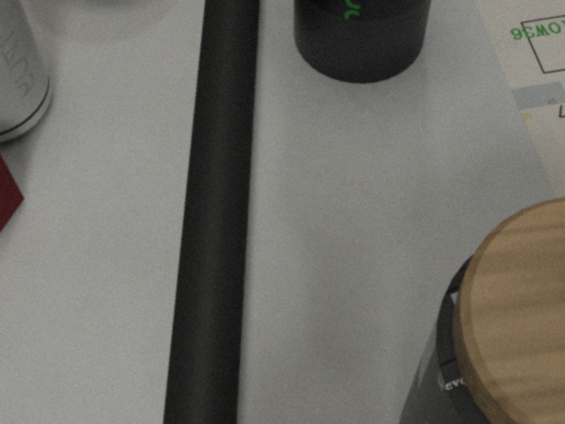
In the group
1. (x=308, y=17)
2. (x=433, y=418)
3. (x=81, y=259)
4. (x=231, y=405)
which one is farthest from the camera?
(x=308, y=17)

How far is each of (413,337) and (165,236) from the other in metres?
0.105

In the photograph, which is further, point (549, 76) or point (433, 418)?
point (549, 76)

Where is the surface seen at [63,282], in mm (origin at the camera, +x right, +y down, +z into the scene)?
(-85, 27, 328)

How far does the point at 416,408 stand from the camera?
0.242 metres

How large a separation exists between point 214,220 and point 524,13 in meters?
0.186

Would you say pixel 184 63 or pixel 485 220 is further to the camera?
pixel 184 63

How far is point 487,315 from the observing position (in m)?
0.189

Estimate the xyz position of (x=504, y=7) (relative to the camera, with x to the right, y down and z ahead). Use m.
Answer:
(0.104, -0.095, 0.396)

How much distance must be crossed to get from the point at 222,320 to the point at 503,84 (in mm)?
171

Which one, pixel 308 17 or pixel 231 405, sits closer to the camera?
pixel 231 405

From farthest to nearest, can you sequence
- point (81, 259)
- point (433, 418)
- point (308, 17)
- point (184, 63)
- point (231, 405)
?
point (184, 63)
point (308, 17)
point (81, 259)
point (231, 405)
point (433, 418)

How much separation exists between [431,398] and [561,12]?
243mm

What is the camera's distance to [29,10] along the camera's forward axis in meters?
0.399

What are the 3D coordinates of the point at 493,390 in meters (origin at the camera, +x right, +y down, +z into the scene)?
(0.045, 0.038, 0.181)

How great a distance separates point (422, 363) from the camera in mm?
233

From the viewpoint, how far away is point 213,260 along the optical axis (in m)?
0.303

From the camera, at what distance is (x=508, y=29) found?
389 millimetres

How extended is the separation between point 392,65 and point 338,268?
0.321 feet

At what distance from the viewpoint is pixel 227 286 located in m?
0.300

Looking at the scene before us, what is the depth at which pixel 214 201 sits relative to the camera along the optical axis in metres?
0.315

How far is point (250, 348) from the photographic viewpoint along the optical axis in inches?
12.33

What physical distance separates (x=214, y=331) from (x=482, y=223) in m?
0.120
